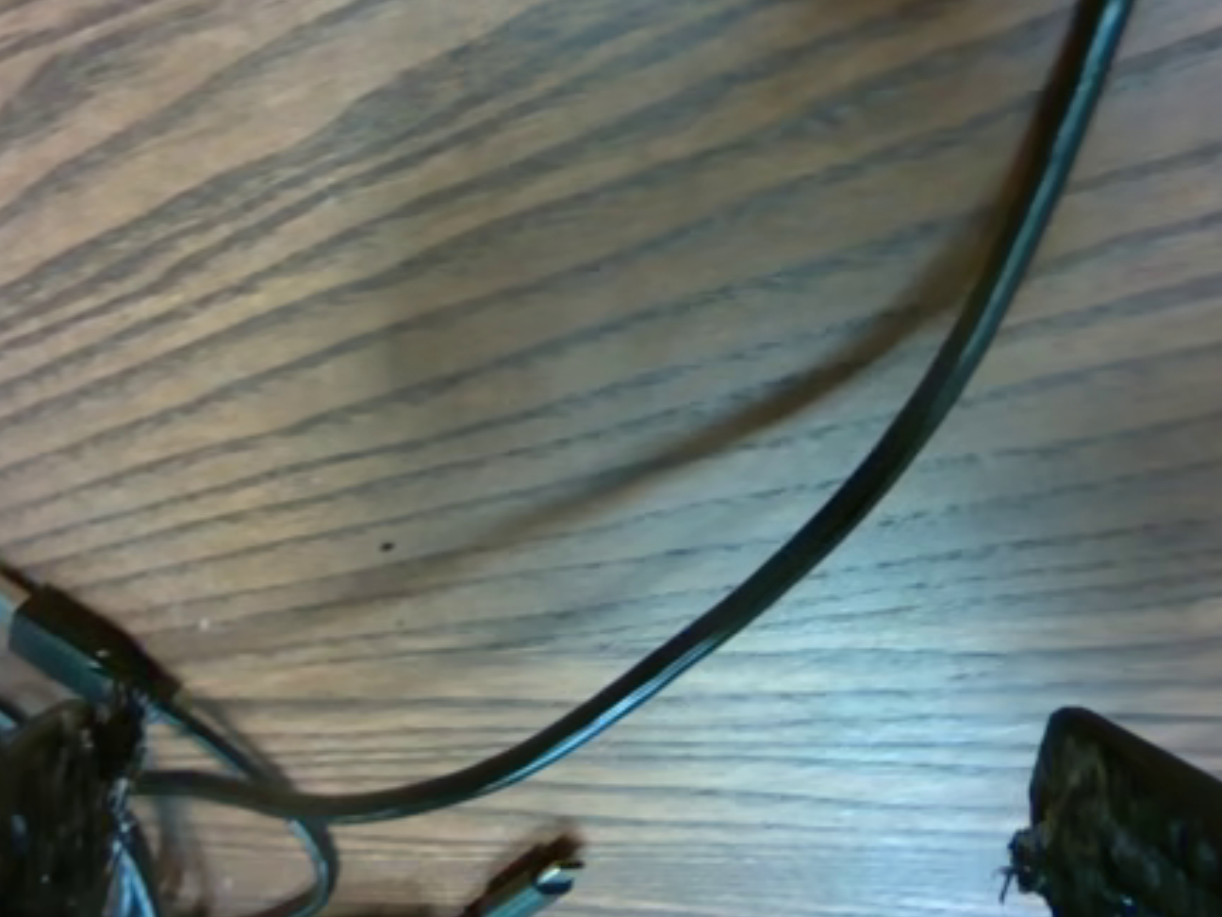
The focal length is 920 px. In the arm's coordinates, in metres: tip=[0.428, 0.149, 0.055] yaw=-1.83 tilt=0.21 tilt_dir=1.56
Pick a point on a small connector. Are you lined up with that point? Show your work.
Small connector: pixel (63, 635)
Going straight down, the gripper lands at: (669, 465)
Offset right in the image ≈ -0.123 m
Offset up in the image ≈ -0.054 m
Image right, in the arm's axes = (cos(yaw), sin(yaw)) = (cos(-1.83), sin(-1.83)) = (-0.256, -0.967)
Image up, in the arm's axes = (-sin(yaw), cos(yaw)) = (0.967, -0.256)
Move = offset right · image right + offset up · image up = -0.123 · (-0.256, -0.967) + (-0.054) · (0.967, -0.256) = (-0.021, 0.133) m
New position = tip + move = (0.428, 0.149) + (-0.021, 0.133) = (0.407, 0.282) m
Length of the move = √((-0.021)² + 0.133²) = 0.135 m
Lined up (within 0.02 m)? 0.135 ≥ 0.02, so no
